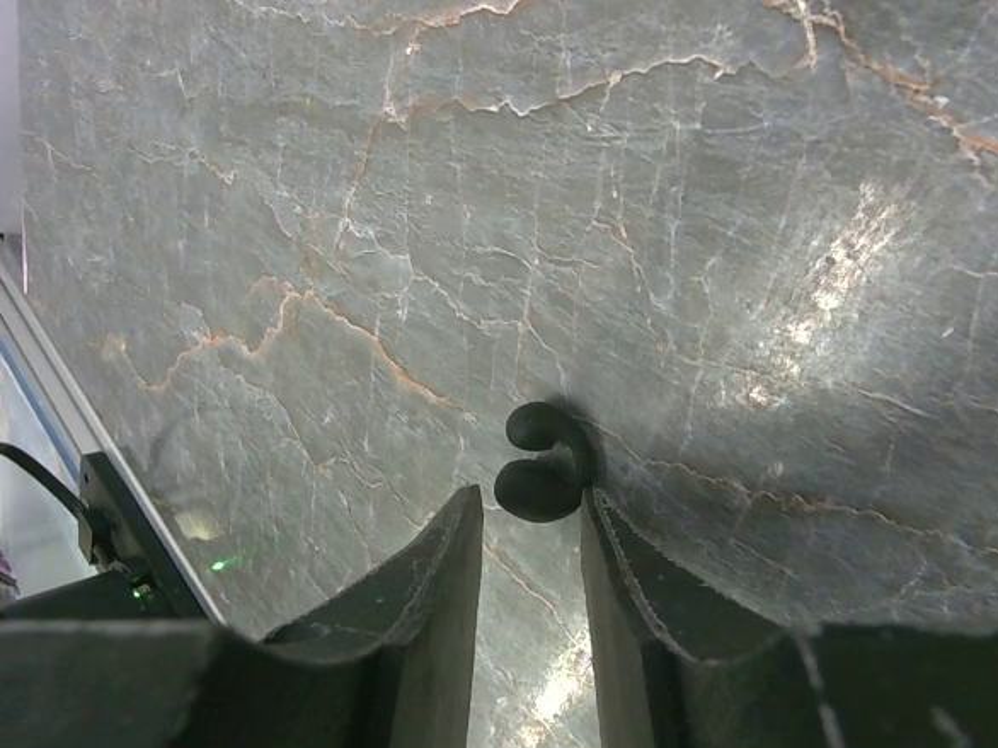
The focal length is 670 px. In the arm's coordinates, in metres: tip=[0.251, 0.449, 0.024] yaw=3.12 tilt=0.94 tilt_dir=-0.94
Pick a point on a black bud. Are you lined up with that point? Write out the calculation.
Black bud: pixel (545, 466)
Spot straight below the gripper: (541, 500)
Gap right in the picture ≈ -0.003 m
Gap up in the picture ≈ 0.007 m
Picture right, in the arm's axes = (cos(yaw), sin(yaw)) = (cos(3.12), sin(3.12)) = (-1.000, 0.022)
Picture up, in the arm's axes = (-sin(yaw), cos(yaw)) = (-0.022, -1.000)
Move = gap right · picture right + gap up · picture up = -0.003 · (-1.000, 0.022) + 0.007 · (-0.022, -1.000) = (0.003, -0.007) m
Target = tip + move = (0.251, 0.449) + (0.003, -0.007) = (0.254, 0.442) m
Length of the move = √(0.003² + (-0.007)²) = 0.008 m
Lined up (within 0.02 m)? 0.008 < 0.02, so yes
